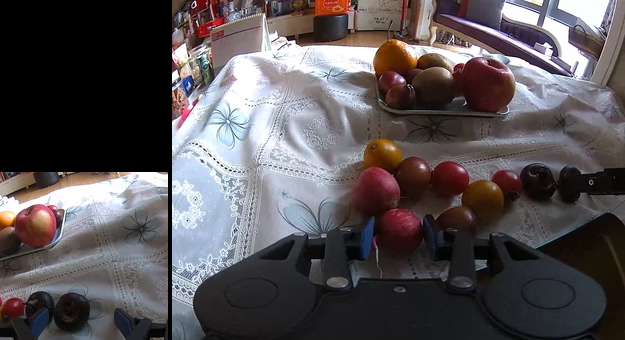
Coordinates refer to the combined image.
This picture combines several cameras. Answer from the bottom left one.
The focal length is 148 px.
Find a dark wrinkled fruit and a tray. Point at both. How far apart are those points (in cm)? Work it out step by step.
Dark wrinkled fruit: pixel (72, 311), depth: about 15.7 cm
Tray: pixel (57, 237), depth: about 25.6 cm
Gap in the image plane: about 11.1 cm
Depth gap = 25.6 - 15.7 = 9.9 cm
Total distance = sqrt(gap in the image plane^2 + depth gap^2) = sqrt(11.1^2 + 9.9^2) = 14.9 cm
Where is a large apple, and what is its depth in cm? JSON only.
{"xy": [35, 226], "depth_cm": 21.4}
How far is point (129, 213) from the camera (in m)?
0.23
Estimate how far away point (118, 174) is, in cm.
179.4
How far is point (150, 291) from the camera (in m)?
0.17
